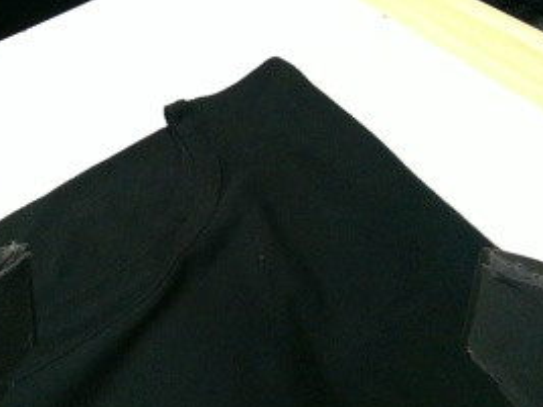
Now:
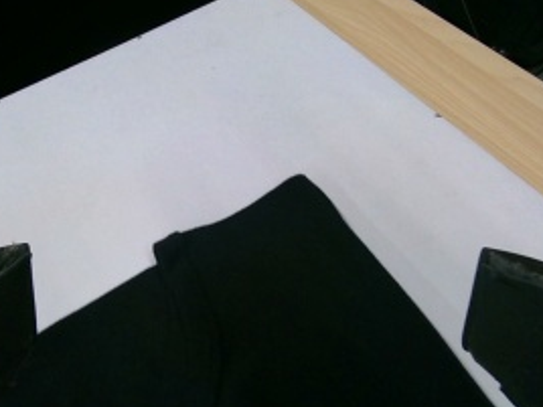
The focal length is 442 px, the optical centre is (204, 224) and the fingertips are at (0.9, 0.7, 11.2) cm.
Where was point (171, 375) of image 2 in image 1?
[181, 191]
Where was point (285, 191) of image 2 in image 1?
[267, 70]
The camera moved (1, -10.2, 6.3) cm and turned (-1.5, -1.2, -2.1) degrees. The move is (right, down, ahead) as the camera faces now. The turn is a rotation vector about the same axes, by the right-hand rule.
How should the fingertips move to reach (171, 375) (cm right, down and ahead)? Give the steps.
Match in image 1: (181, 191)
Lens distortion: small
With the camera's turn undone = (181, 191) rotated by (1.5, 1.2, 2.1) degrees = (192, 179)
Disparity in y = 179 - 375 = -196 px
Pixels from centre = 179 - 224 = -45 px
Depth = (focal length * move down - pixels from centre * move ahead) / disparity = (442 * (-10.2) - (-45) * 6.3) / (-196) = (-4508.4 - (-283.5)) / (-196) = -4224.9 / (-196) = 21.6 cm
Right of the camera = (x - centre x) * depth / focal length = (171 - 204) * 21.6 / 442 = -1.6 cm
Down from the camera = (y - centre y) * depth / focal length = (375 - 224) * 21.6 / 442 = 7.4 cm
Offset = (right, down, depth) - fingertips = (-1.6, 7.4, 21.6) - (0.9, 0.7, 11.2) = (-2.5, 6.7, 10.4) cm
Would the fingertips close on that exact spot? no
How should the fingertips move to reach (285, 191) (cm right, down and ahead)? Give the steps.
Match in image 1: (267, 70)
Lens distortion: small
With the camera's turn undone = (267, 70) rotated by (1.5, 1.2, 2.1) degrees = (283, 59)
Disparity in y = 59 - 191 = -132 px
Pixels from centre = 59 - 224 = -165 px
Depth = (focal length * move down - pixels from centre * move ahead) / disparity = (442 * (-10.2) - (-165) * 6.3) / (-132) = (-4508.4 - (-1039.5)) / (-132) = -3468.9 / (-132) = 26.3 cm
Right of the camera = (x - centre x) * depth / focal length = (285 - 204) * 26.3 / 442 = 4.8 cm
Down from the camera = (y - centre y) * depth / focal length = (191 - 224) * 26.3 / 442 = -2.0 cm
Offset = (right, down, depth) - fingertips = (4.8, -2.0, 26.3) - (0.9, 0.7, 11.2) = (3.9, -2.7, 15.1) cm
Would the fingertips close on that exact spot? no
